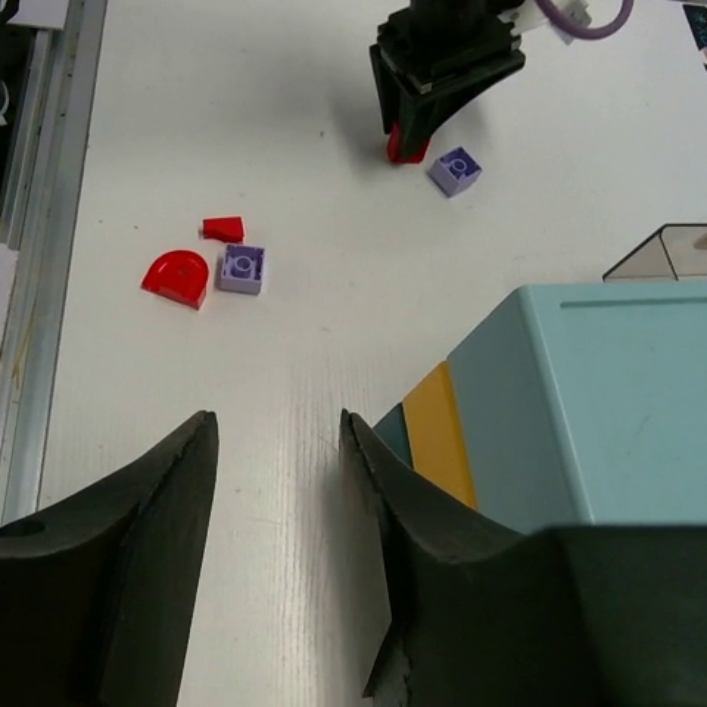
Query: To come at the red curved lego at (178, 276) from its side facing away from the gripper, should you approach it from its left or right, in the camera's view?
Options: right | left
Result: left
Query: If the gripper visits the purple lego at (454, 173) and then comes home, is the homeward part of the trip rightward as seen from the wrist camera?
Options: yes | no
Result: no
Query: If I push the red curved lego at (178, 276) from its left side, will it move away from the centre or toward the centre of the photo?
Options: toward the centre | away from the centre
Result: toward the centre
